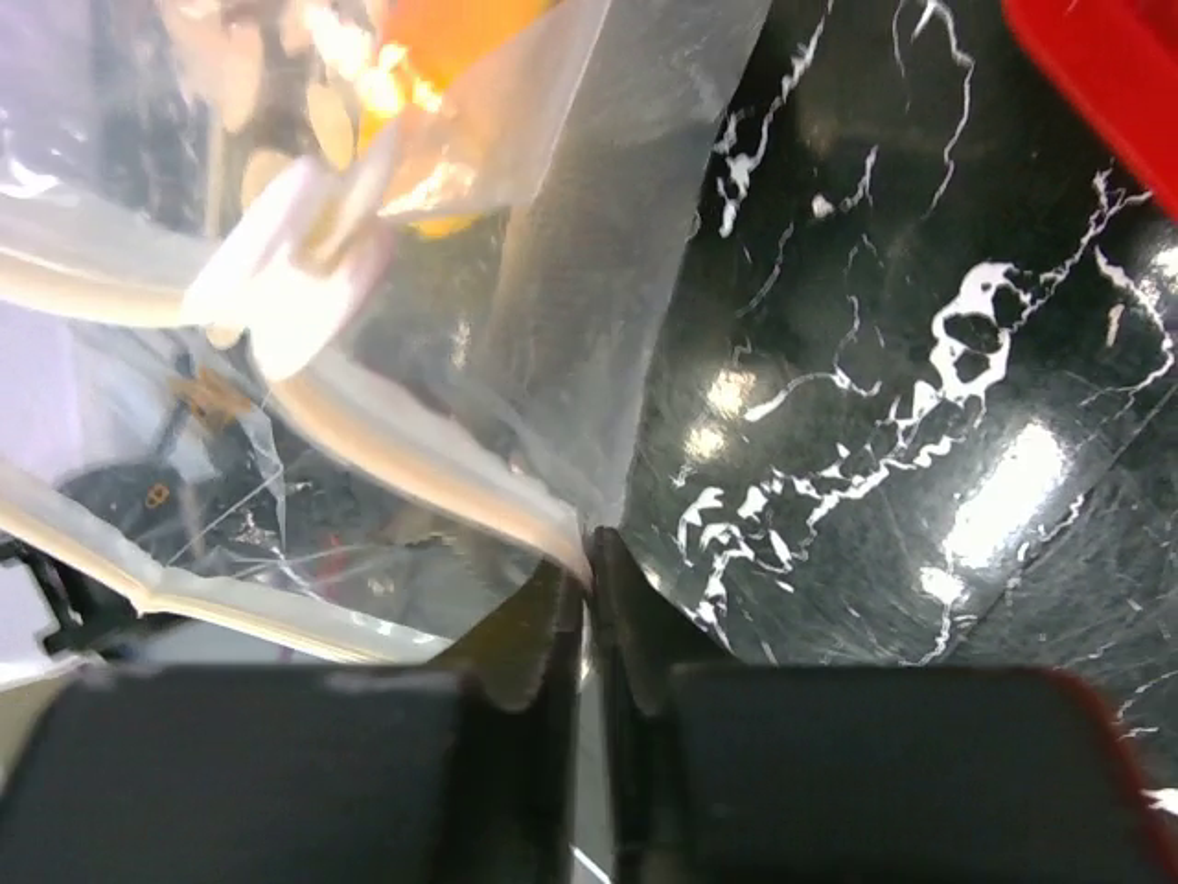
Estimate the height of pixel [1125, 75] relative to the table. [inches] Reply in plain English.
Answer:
Measured up from the table, pixel [1125, 75] is at 3.1 inches.
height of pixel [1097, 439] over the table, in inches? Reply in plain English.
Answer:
Measured up from the table, pixel [1097, 439] is at 0.0 inches.
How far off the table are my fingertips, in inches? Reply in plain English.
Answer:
The fingertips are 5.4 inches off the table.
